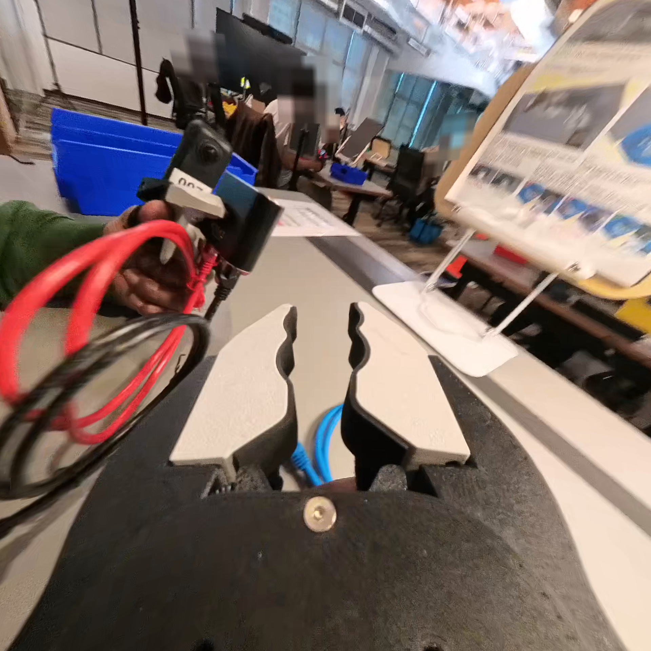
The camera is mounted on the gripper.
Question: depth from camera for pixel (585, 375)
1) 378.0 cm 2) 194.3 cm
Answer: 2) 194.3 cm

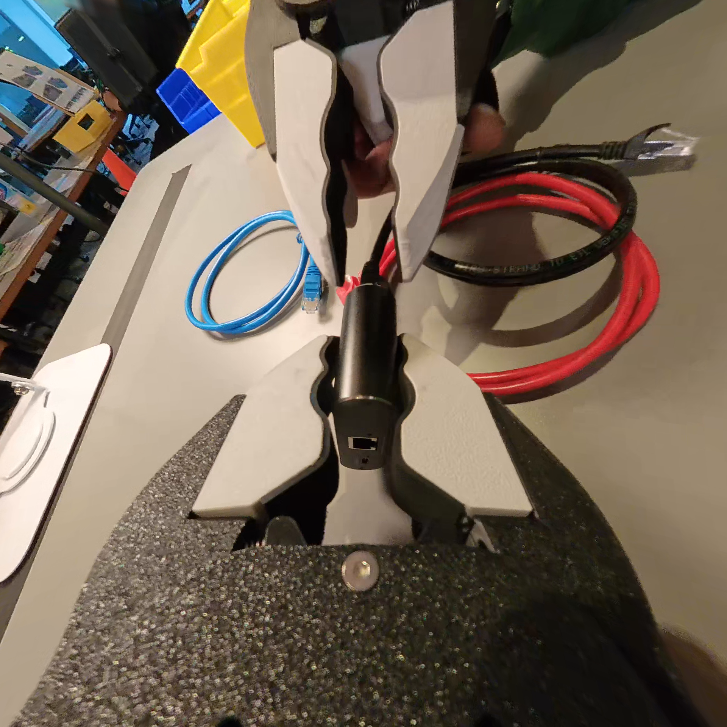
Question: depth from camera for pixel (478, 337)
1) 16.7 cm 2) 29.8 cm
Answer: 1) 16.7 cm

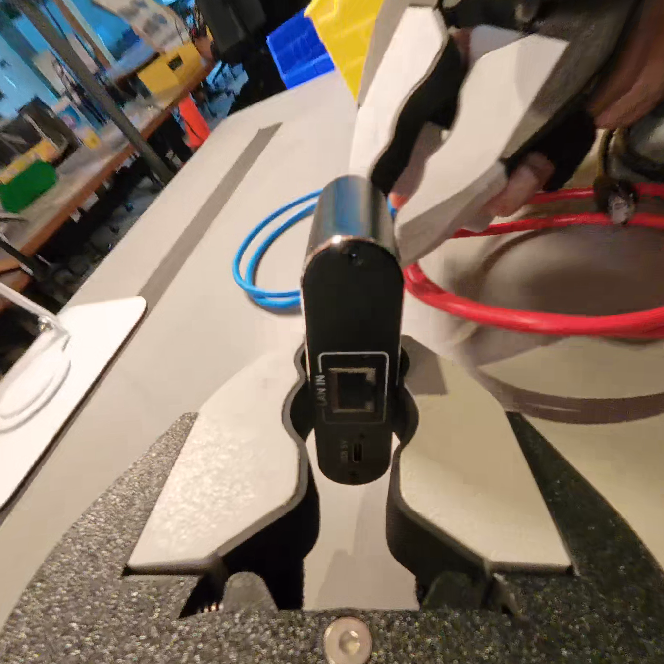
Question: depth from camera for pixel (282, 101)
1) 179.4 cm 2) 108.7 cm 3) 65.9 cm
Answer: 3) 65.9 cm

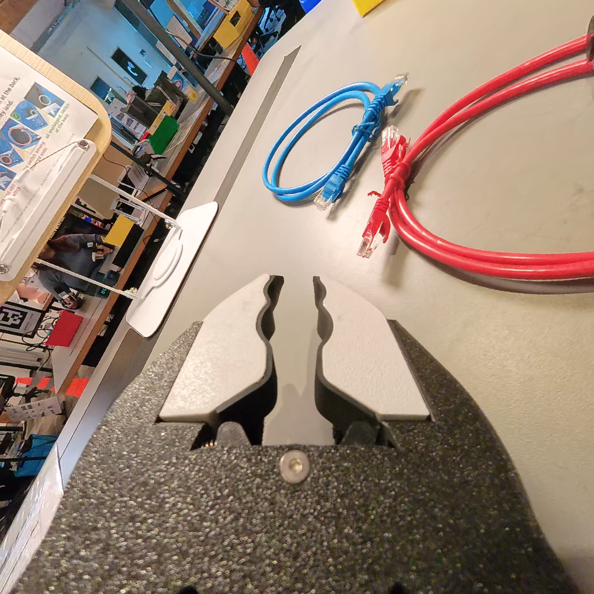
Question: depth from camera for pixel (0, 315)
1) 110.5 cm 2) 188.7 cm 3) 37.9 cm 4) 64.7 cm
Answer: 2) 188.7 cm

